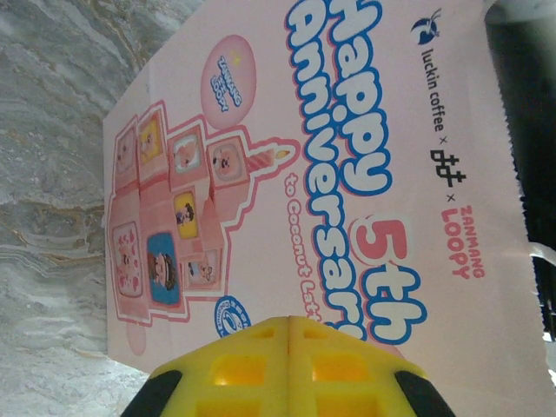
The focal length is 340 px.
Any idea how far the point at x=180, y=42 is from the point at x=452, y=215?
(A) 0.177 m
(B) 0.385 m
A
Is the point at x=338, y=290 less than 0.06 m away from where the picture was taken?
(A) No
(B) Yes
A
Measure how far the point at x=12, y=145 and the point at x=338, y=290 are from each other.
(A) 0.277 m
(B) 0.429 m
A
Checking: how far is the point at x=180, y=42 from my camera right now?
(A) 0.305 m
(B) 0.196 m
B
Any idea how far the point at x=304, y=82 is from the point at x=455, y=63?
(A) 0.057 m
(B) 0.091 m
A
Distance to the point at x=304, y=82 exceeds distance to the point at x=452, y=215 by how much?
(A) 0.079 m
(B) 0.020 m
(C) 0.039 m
C
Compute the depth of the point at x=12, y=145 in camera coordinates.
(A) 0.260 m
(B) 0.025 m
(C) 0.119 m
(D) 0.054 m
A
